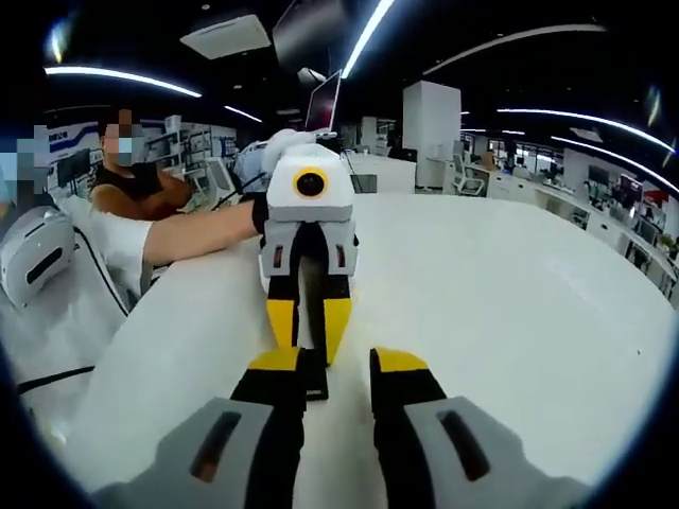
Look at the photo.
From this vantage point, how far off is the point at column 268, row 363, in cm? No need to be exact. 9cm
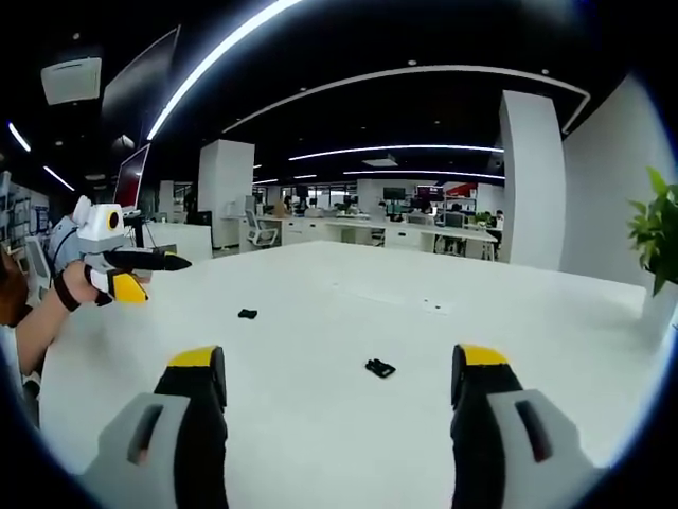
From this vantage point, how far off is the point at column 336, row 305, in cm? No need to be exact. 39cm
